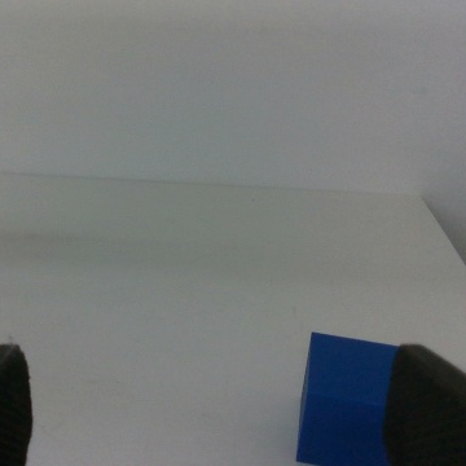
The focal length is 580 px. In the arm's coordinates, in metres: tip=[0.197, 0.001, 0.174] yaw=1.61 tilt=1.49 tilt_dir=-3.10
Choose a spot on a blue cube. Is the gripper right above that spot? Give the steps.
Blue cube: at (347, 396)
Where the gripper would land: below the picture
Error right in the picture ≈ 0.077 m
Error up in the picture ≈ 0.127 m
Picture right, in the arm's axes = (cos(yaw), sin(yaw)) = (cos(1.61), sin(1.61)) = (-0.039, 0.999)
Picture up, in the arm's axes = (-sin(yaw), cos(yaw)) = (-0.999, -0.039)
Move = error right · picture right + error up · picture up = 0.077 · (-0.039, 0.999) + 0.127 · (-0.999, -0.039) = (-0.130, 0.072) m
Goal = tip + move = (0.197, 0.001) + (-0.130, 0.072) = (0.067, 0.073) m
Length of the move = √((-0.130)² + 0.072²) = 0.149 m
Lined up (within 0.02 m)? 0.149 ≥ 0.02, so no
